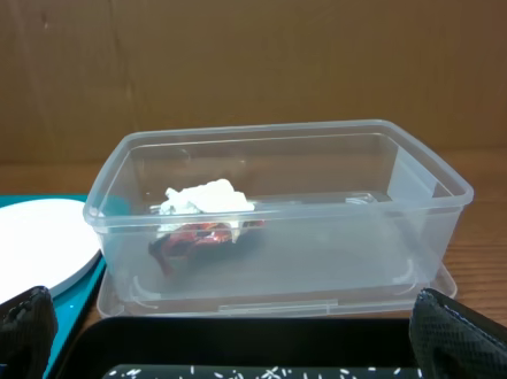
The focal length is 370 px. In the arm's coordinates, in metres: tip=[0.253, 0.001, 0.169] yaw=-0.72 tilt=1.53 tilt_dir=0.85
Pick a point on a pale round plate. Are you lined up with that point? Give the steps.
Pale round plate: at (23, 247)
Spot straight below the gripper: below the image
Offset right in the image ≈ -0.238 m
Offset up in the image ≈ 0.257 m
Image right, in the arm's axes = (cos(yaw), sin(yaw)) = (cos(-0.72), sin(-0.72)) = (0.752, -0.659)
Image up, in the arm's axes = (-sin(yaw), cos(yaw)) = (0.659, 0.752)
Move = offset right · image right + offset up · image up = -0.238 · (0.752, -0.659) + 0.257 · (0.659, 0.752) = (-0.010, 0.350) m
New position = tip + move = (0.253, 0.001) + (-0.010, 0.350) = (0.243, 0.351) m
Distance to move = √((-0.010)² + 0.350²) = 0.350 m
Lined up (within 0.02 m)? 0.350 ≥ 0.02, so no
